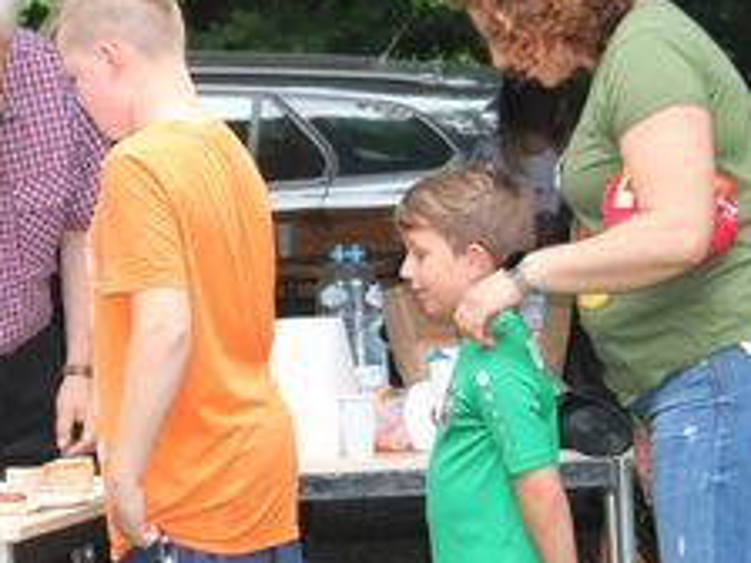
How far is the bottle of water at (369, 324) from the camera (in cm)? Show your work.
Edge pixels: (359, 244), (368, 370)
Physical size ≈ 27.1 cm
Size in the image = √((368 − 359)² + (370 − 244)²) = 126 px
Focal length ≈ 3110 px
Depth = focal length × physical size / size in the image = 3110 × 27.1 / 126 = 668.9 cm
